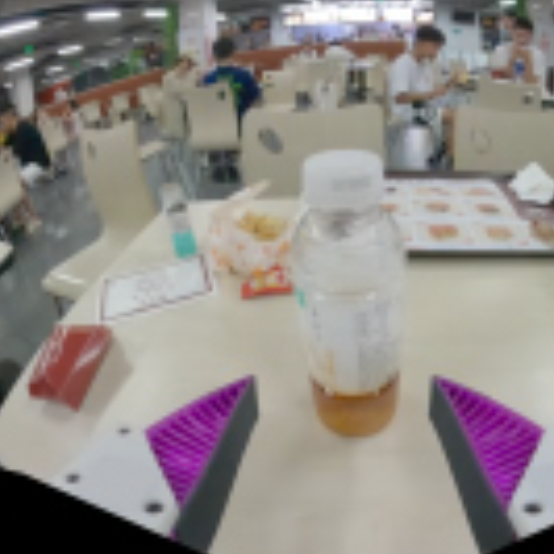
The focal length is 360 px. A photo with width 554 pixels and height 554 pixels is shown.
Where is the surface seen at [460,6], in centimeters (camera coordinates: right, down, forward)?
(352.6, -563.5, 525.0)

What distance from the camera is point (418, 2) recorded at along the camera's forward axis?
218.20 inches

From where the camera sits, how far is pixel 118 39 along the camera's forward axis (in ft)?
19.45

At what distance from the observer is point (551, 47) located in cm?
442.7

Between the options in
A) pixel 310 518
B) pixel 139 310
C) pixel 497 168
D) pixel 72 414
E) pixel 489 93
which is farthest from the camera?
pixel 489 93

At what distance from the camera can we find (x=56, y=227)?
2967 millimetres

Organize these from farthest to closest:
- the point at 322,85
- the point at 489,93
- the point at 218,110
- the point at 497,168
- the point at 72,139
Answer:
the point at 72,139, the point at 322,85, the point at 218,110, the point at 489,93, the point at 497,168

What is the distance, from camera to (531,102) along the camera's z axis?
1.32 m

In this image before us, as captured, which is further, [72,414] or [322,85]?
[322,85]

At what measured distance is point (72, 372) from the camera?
319 mm

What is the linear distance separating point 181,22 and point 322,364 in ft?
25.79

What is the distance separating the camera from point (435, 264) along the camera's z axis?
0.43 meters

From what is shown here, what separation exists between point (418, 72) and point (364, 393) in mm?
2545

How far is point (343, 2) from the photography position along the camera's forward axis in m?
5.93

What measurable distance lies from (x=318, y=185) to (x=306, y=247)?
3.3 cm

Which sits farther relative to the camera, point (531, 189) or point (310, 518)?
point (531, 189)

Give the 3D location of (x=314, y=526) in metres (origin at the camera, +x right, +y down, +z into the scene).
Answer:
(0.016, 0.174, 0.207)

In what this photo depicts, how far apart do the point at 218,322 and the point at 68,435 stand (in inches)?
8.62

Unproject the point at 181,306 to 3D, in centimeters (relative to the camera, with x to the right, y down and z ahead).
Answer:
(-12.0, 3.7, 44.2)

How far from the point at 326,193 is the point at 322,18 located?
8.09 meters

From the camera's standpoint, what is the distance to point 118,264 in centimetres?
55.4

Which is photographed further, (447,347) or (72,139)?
(72,139)

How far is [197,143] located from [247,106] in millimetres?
431
